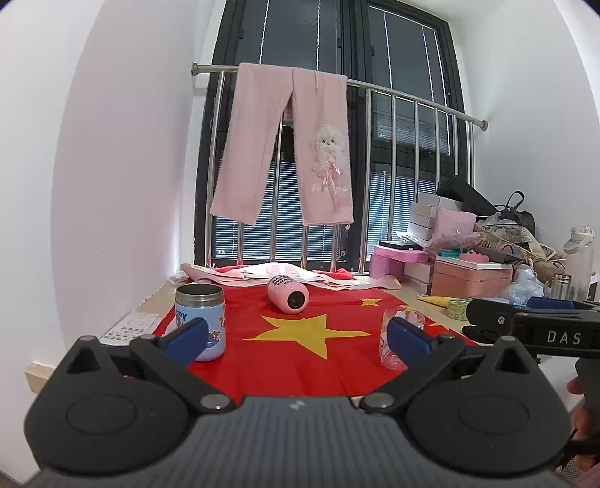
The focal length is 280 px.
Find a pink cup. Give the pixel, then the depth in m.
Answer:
(288, 299), 0.671 m

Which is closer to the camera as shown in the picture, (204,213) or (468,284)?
(468,284)

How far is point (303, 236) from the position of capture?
3.860 feet

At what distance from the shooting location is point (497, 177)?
3.951 ft

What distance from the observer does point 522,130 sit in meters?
1.015

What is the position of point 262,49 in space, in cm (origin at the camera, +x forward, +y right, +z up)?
(115.6, -19.0, 102.0)

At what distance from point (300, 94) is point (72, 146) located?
0.952m

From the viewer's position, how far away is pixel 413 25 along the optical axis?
129.0cm

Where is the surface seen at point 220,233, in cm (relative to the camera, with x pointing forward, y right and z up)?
(118.2, -34.2, 7.3)

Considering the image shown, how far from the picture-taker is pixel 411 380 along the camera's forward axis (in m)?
0.067

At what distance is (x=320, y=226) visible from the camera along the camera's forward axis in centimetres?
126.1

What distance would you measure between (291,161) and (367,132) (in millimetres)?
380

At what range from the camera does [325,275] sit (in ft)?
3.512

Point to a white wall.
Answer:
(113, 188)

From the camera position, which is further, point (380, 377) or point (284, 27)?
point (284, 27)

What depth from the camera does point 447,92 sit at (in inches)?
53.84

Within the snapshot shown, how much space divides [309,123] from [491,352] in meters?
1.123

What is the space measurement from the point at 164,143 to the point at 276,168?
1.576 feet

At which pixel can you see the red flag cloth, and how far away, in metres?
(285, 357), 0.455 metres

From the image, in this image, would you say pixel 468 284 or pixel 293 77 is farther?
pixel 293 77
